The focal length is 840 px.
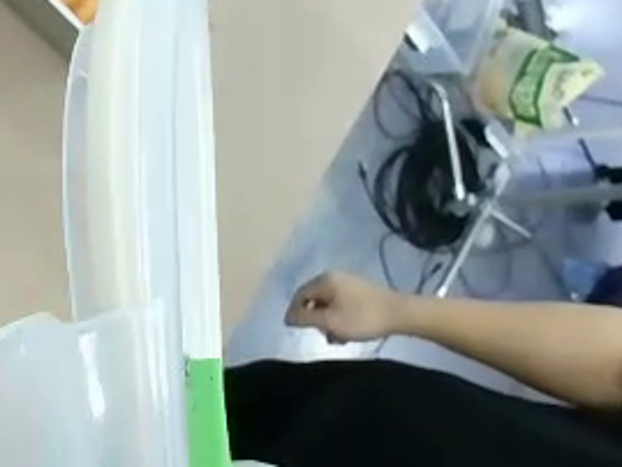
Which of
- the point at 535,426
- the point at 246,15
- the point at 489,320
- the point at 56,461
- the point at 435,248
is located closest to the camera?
the point at 56,461

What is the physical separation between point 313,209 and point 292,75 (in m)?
1.275

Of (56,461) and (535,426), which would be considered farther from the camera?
(535,426)

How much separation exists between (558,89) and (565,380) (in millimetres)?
1668

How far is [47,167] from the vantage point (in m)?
0.541

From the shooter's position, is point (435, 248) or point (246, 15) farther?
point (435, 248)

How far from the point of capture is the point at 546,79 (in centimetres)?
217.1

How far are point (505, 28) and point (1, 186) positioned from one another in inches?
83.71

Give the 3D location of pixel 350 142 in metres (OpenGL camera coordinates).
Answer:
(0.101, 0.225, -2.089)

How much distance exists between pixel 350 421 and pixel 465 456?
0.355ft

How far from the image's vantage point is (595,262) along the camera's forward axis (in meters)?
3.080

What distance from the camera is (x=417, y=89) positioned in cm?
229.5

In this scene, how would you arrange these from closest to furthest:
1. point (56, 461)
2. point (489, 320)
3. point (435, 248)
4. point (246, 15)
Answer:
point (56, 461), point (246, 15), point (489, 320), point (435, 248)

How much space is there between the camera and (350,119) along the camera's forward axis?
0.766 meters

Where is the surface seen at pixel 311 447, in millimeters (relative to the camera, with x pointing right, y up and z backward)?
(3, -168, -653)

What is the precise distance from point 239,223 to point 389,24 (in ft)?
0.934

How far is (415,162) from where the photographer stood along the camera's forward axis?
2279 mm

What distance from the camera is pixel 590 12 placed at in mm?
2928

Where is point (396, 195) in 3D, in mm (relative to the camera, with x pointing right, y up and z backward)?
(227, 99, -2215)

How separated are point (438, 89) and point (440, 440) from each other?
168.4cm

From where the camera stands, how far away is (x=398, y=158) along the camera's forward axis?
2.228 metres

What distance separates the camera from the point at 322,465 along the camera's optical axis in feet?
2.081
